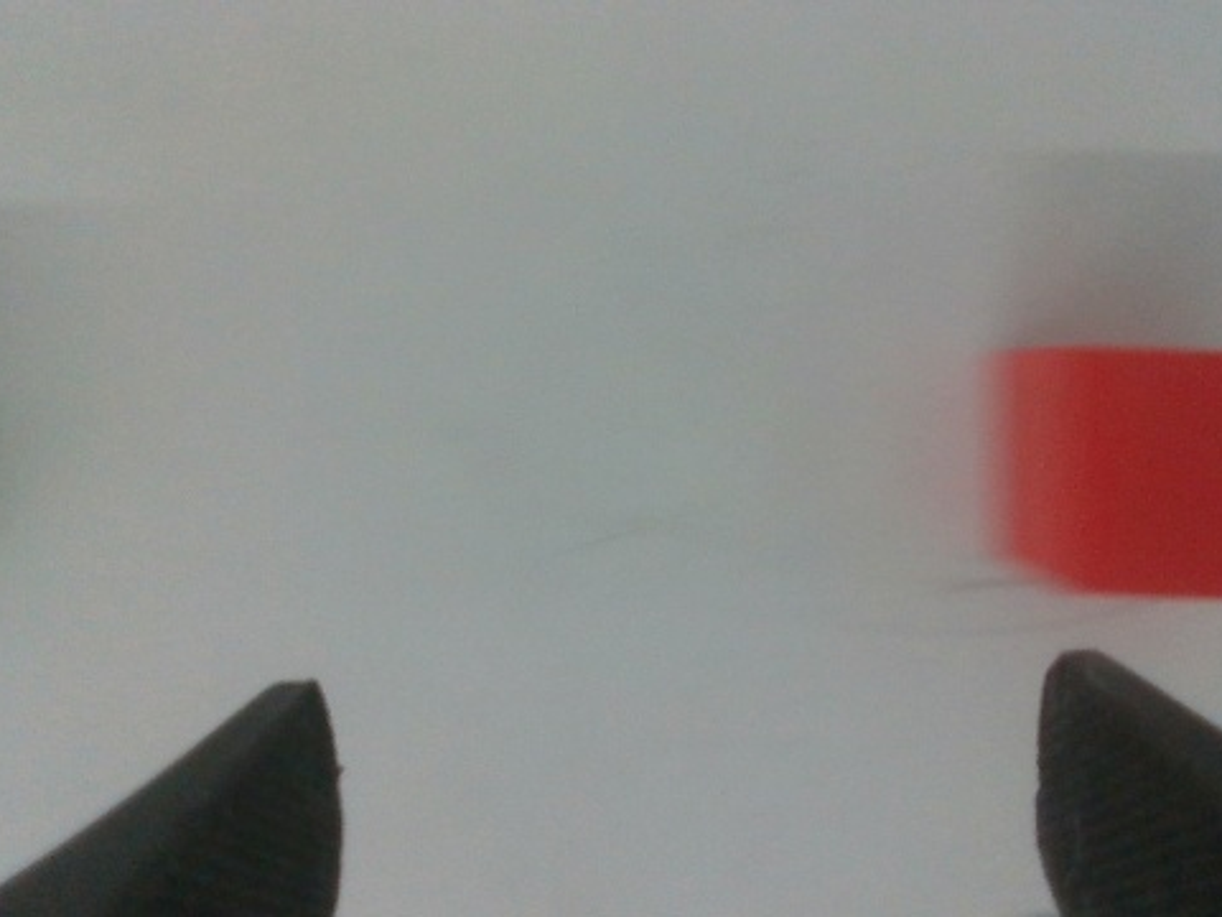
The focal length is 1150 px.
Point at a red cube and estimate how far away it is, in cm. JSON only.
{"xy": [1157, 436], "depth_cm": 20.4}
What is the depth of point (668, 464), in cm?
27.1
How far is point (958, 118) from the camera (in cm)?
26.7
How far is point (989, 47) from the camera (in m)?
0.267
